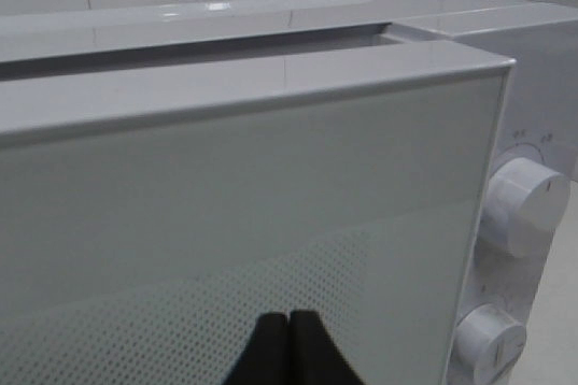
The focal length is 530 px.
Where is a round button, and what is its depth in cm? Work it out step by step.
Pixel: (490, 339)
Edges: (463, 364), (514, 319)
Apparent size = sqrt((514 - 463)^2 + (364 - 319)^2) = 68 px
Actual size: about 3.0 cm
Depth = focal length * actual size / apparent size = 530 * 3.0 / 68 = 23.4 cm
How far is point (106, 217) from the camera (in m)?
0.112
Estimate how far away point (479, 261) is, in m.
0.229
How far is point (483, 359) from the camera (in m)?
0.237
